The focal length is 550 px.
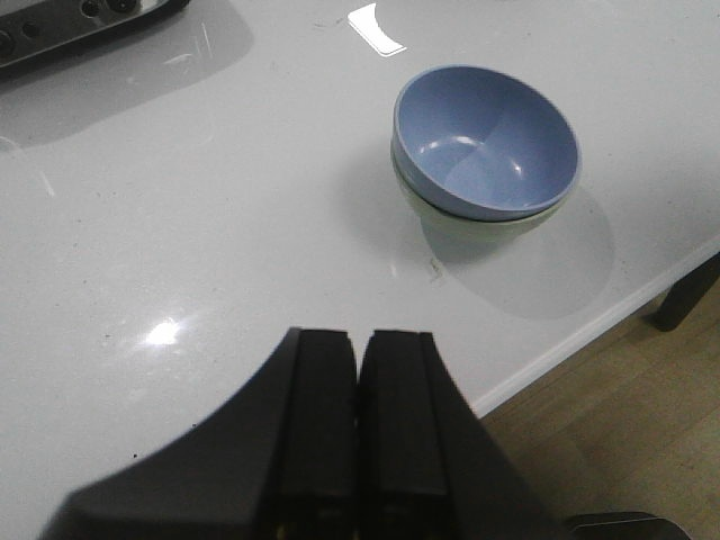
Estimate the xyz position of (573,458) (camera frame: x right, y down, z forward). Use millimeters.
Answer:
(399, 402, 1046)

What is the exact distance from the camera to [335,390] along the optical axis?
9.3 cm

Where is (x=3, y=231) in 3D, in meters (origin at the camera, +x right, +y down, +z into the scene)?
(-0.280, -0.011, 0.437)

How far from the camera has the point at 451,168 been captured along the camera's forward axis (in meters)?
0.425

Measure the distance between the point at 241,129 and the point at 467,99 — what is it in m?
0.198

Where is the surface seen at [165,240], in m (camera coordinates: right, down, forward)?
(-0.150, -0.004, 0.426)

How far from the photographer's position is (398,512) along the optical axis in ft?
0.232

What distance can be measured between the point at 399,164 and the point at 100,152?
0.906 feet

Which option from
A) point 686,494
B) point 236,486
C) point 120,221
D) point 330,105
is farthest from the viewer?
point 686,494

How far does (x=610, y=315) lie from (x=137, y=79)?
46.3 cm

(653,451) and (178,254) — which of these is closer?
(178,254)

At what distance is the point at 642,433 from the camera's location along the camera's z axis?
3.494 ft

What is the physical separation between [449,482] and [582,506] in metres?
1.098

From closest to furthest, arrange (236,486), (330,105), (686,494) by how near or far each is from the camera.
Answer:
(236,486) → (330,105) → (686,494)

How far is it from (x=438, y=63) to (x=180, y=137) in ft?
0.819

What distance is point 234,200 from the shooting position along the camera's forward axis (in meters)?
0.444

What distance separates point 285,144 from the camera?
47.6 cm

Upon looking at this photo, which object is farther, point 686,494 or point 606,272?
point 686,494

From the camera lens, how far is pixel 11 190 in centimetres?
46.1

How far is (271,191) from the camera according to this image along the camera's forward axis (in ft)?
1.467

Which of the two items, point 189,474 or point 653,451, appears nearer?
point 189,474

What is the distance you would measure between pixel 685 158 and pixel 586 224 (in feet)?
0.372

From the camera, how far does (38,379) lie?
14.47 inches
